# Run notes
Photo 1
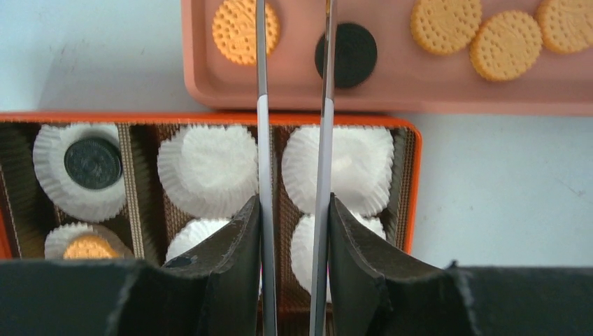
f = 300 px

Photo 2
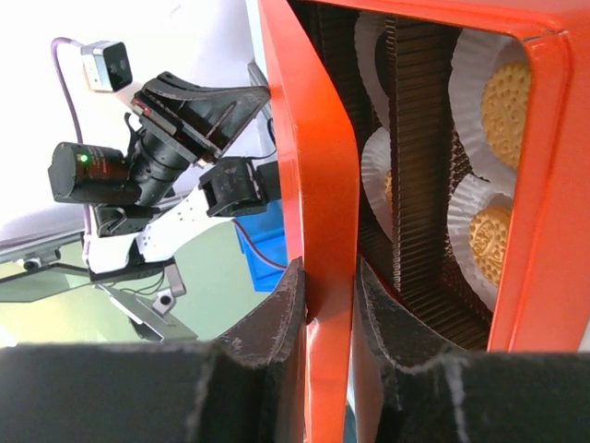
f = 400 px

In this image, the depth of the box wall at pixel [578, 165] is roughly 5 in.
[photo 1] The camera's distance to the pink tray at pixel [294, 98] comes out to 9 in.
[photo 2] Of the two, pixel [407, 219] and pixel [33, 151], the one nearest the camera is pixel [407, 219].
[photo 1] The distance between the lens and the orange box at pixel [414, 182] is 9 in.
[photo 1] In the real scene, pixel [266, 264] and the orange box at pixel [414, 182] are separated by 5 in, point to point.
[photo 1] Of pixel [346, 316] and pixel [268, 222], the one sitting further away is pixel [268, 222].
